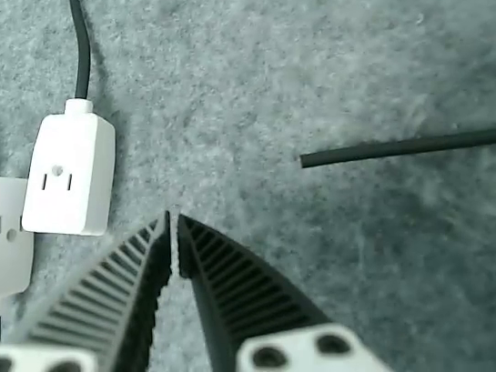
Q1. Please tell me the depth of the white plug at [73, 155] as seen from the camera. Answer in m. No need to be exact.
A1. I'd say 0.17 m.

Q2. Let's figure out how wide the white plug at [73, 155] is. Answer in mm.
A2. 33 mm wide.

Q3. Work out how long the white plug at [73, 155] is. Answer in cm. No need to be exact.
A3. 6 cm or so.

